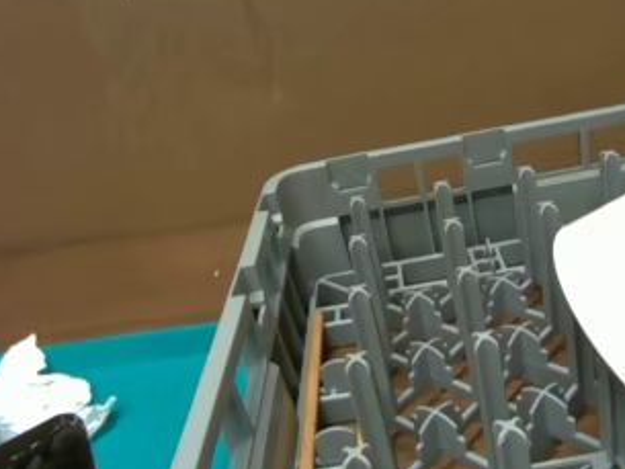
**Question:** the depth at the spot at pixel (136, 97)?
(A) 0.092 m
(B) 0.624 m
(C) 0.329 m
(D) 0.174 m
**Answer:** (B) 0.624 m

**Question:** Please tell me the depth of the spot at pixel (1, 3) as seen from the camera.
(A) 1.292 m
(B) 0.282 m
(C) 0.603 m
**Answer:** (C) 0.603 m

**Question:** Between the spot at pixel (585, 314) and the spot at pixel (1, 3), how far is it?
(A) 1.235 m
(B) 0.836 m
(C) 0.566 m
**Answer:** (C) 0.566 m

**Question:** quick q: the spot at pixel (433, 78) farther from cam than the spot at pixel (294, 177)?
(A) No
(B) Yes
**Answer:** (B) Yes

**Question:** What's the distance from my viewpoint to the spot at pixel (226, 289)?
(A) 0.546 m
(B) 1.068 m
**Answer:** (A) 0.546 m

